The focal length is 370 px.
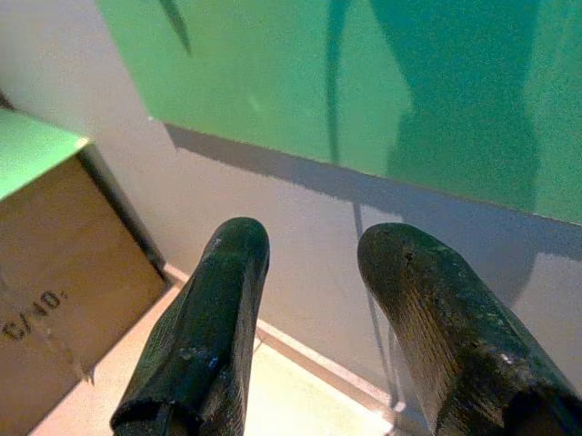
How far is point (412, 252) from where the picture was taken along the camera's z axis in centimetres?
7.8

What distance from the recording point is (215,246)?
0.278ft

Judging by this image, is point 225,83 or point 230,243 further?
point 225,83

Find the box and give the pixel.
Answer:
(65, 273)

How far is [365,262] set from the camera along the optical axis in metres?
0.098

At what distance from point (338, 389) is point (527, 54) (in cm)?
73.4

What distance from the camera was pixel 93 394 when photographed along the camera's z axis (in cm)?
87.9

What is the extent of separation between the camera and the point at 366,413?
2.412ft

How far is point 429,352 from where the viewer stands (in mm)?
68

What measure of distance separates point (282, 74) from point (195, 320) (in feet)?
0.830

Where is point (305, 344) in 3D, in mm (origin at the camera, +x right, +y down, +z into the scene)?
(31, 265, 754)

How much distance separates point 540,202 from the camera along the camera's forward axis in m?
0.223

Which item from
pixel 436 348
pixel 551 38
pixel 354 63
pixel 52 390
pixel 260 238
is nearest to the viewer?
pixel 436 348

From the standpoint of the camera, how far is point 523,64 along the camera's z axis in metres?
0.182

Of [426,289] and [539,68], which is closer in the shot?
[426,289]

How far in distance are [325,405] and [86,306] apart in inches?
23.17

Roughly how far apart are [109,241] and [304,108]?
72.7cm

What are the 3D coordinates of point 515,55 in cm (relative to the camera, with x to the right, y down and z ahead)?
(11.2, -8.0, 18.2)
